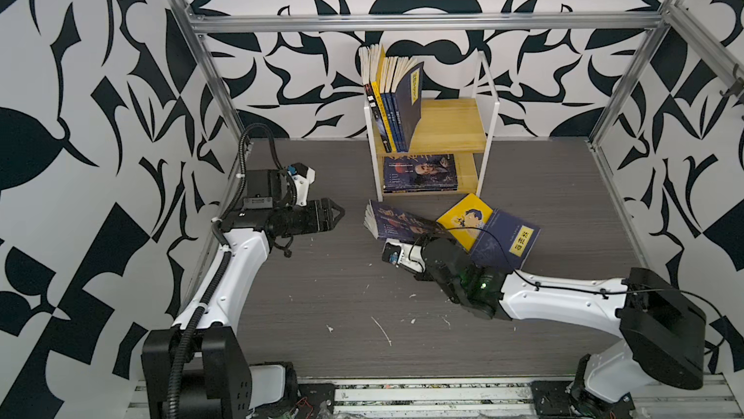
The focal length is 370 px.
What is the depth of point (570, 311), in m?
0.516
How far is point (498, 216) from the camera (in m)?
1.024
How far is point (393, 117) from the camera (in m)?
0.839
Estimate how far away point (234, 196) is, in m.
0.657
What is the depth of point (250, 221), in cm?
59.0
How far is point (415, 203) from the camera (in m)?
1.065
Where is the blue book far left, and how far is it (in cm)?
(394, 77), 82.0 cm
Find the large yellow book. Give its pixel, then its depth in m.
(377, 83), 0.789 m
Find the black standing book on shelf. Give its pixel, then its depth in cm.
(367, 71), 79.2 cm
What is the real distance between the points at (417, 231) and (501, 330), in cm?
29.8
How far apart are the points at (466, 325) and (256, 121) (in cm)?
89.5
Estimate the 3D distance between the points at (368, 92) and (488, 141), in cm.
32.0
